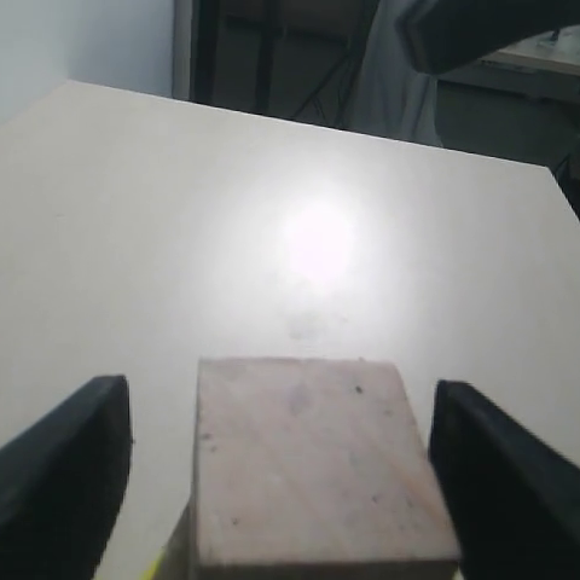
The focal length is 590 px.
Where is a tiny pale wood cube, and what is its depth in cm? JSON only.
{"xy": [314, 483], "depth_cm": 9.0}
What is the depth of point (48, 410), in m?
0.375
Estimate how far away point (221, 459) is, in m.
0.091
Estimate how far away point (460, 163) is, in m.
0.809
